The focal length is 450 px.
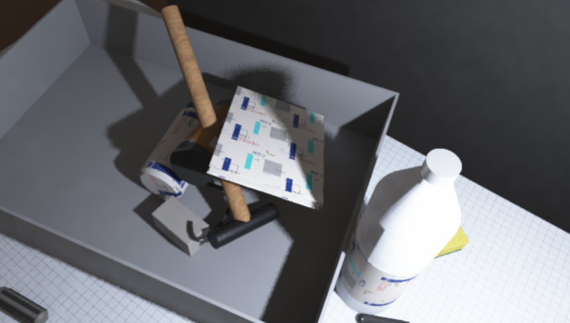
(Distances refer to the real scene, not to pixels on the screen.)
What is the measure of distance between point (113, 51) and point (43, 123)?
20.2cm

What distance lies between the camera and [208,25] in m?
1.187

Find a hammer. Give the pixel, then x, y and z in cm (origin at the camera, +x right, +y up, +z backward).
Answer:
(211,123), at (-10.3, 5.3, -62.6)

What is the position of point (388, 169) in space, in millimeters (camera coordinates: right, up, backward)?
(173, -13, -769)

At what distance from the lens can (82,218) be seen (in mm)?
675

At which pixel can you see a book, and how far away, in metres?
[272, 148], 0.606 metres

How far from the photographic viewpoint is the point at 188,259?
652mm

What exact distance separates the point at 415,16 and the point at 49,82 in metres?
0.677

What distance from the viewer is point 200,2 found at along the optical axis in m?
1.142

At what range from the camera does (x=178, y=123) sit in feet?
2.301

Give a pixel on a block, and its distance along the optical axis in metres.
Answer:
(178, 225), 0.636 metres

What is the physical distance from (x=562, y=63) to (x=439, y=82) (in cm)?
20.9

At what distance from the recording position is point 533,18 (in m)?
0.711

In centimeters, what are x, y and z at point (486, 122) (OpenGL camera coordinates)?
(38.7, 7.5, -89.4)

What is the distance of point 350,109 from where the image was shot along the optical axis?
0.764m

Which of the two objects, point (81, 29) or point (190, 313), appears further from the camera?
point (81, 29)

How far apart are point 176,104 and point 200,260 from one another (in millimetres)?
303

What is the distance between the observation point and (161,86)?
835mm
